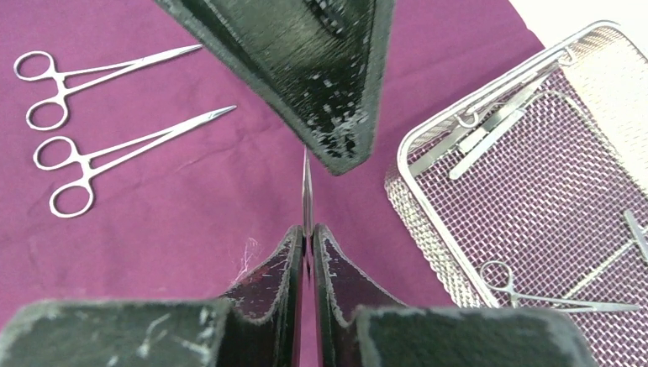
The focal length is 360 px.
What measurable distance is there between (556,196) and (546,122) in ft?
0.244

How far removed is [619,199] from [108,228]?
443 mm

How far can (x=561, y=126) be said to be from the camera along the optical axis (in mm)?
351

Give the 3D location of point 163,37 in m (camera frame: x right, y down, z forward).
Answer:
(-0.145, -0.132, 0.324)

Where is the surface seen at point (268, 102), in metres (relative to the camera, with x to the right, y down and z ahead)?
(-0.013, -0.020, 0.087)

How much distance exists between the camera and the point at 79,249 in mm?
267

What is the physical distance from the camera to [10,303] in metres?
0.251

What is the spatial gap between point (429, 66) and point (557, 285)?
0.738 ft

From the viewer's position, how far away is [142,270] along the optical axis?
268 millimetres

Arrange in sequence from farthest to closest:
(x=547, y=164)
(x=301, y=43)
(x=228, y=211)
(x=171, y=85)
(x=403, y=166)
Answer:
(x=547, y=164)
(x=171, y=85)
(x=228, y=211)
(x=403, y=166)
(x=301, y=43)

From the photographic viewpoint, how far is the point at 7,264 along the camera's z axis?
257 millimetres

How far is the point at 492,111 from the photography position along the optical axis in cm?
33.8

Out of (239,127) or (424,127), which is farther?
(239,127)

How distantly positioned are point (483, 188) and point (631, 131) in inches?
6.22

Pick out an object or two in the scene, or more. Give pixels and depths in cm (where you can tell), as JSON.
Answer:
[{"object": "spread purple wrap", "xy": [172, 198], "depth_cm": 28.6}, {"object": "wire-mesh tray", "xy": [550, 173]}, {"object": "slim steel instrument", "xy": [305, 189]}]

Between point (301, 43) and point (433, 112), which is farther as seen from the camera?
point (433, 112)

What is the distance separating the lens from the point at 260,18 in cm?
7.9

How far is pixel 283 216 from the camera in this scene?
0.293m
